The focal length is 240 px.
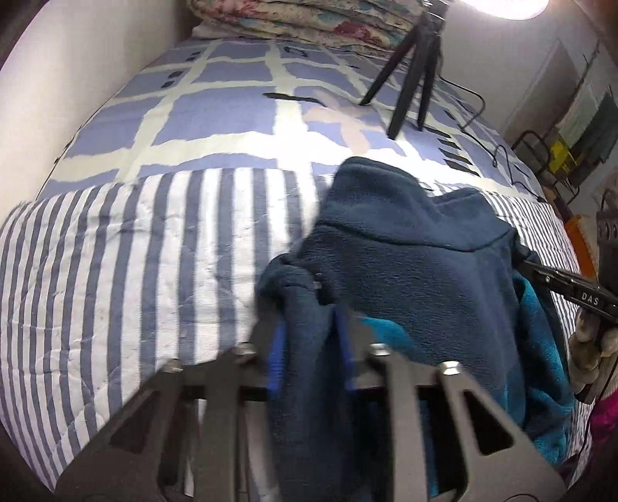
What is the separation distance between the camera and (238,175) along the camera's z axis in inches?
6.30

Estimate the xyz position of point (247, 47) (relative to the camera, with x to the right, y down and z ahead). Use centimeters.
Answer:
(-14.0, -45.8, 39.2)

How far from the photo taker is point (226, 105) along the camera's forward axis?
22.4 cm

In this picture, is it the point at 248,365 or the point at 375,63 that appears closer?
the point at 248,365

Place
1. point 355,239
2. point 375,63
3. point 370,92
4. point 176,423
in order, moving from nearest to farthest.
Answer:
point 176,423
point 355,239
point 370,92
point 375,63

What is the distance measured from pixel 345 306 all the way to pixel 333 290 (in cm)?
1.4

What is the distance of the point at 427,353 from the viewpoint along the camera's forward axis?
4.28 inches

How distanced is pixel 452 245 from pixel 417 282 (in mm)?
45

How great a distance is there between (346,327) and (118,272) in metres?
0.127

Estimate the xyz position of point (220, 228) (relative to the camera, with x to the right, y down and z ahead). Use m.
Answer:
(-0.053, -0.011, 0.136)

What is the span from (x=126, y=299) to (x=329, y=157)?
194 millimetres

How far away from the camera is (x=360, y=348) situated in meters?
0.080

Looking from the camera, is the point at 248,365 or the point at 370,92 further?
the point at 370,92

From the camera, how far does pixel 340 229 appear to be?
5.23 inches

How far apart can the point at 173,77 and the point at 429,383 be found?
17.42 inches

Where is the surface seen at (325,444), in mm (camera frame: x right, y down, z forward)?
(7, 86, 77)

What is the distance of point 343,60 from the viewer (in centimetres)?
45.7

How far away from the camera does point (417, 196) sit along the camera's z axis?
0.508 feet

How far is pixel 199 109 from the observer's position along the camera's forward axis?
21.2cm

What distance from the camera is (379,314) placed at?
11.9 cm

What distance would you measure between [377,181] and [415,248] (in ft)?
0.167

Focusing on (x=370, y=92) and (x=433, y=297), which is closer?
(x=433, y=297)

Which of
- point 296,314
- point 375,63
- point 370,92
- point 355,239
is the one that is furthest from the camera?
point 375,63
